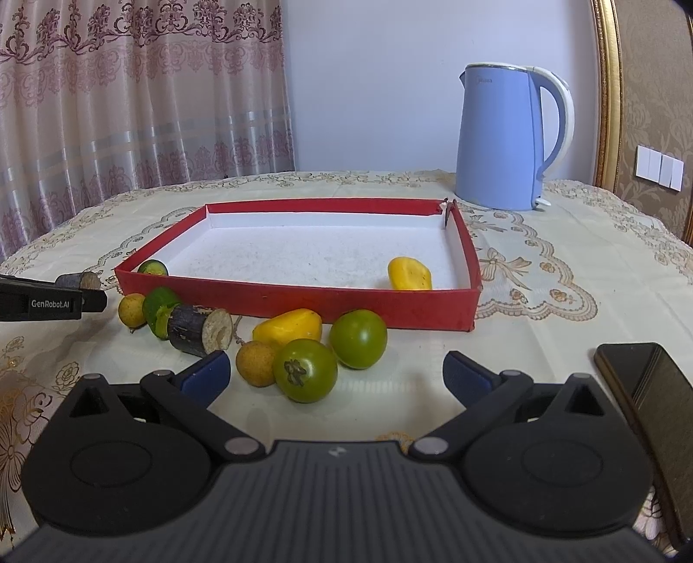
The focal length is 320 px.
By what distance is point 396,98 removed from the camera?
1.09 metres

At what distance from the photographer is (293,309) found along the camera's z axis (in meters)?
0.22

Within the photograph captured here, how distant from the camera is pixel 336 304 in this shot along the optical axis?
0.21 metres

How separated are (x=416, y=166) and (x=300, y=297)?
111.3 centimetres

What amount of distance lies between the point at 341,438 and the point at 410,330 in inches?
3.78

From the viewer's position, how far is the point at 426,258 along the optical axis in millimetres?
303

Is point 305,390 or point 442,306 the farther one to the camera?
point 442,306

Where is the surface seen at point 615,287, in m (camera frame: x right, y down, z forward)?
(0.283, 0.012, 0.239)

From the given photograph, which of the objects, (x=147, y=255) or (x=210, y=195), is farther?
(x=210, y=195)

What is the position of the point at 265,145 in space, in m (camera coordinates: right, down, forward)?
(-0.314, -0.570, 1.309)

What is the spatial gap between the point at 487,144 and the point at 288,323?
1.335ft

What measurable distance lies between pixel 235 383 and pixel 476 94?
48.8 centimetres

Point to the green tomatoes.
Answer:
[307, 369]

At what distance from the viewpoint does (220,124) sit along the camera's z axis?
3.631 feet

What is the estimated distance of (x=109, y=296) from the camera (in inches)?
10.78

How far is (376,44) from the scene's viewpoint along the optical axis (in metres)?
1.00

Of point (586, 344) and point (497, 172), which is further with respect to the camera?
point (497, 172)

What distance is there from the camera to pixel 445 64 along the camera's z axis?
3.059 feet
